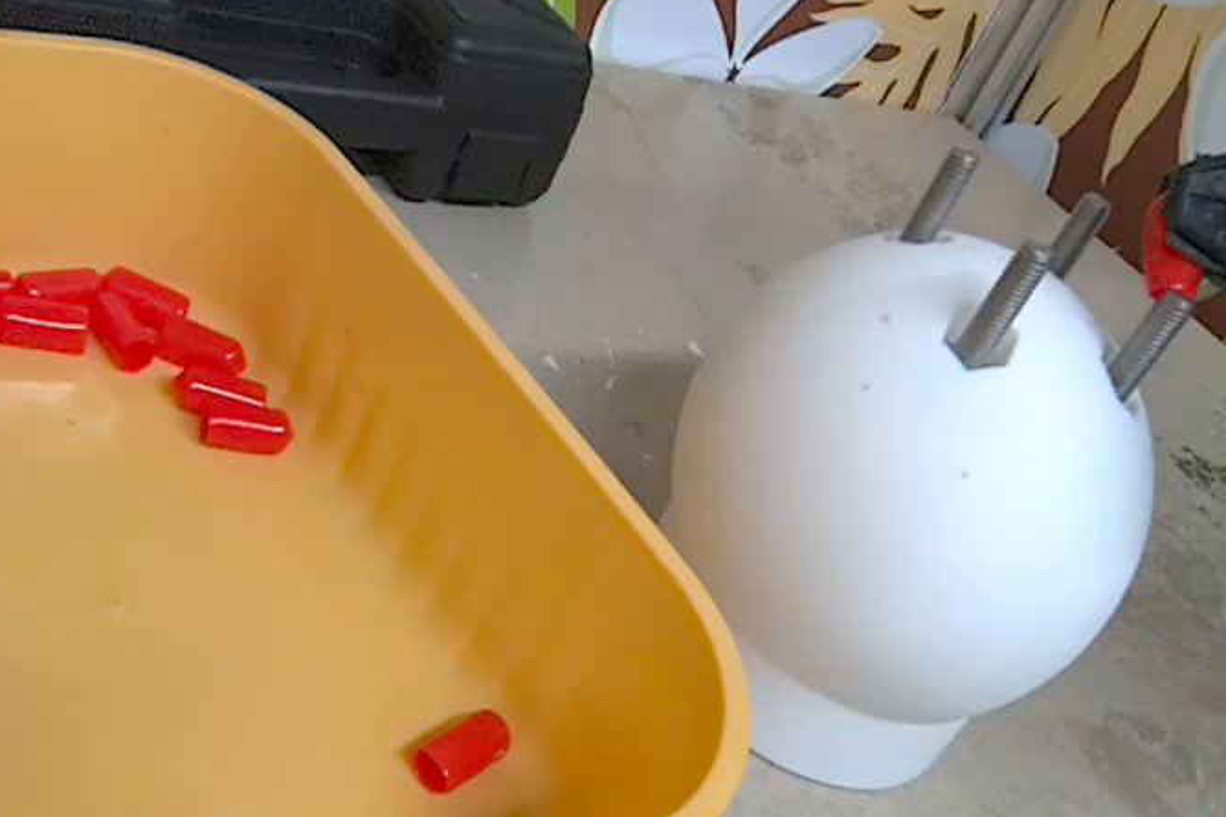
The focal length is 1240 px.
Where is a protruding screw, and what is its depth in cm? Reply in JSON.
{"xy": [988, 329], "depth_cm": 27.1}
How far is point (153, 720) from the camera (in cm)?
25.5
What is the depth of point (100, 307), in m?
0.328
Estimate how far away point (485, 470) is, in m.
0.284
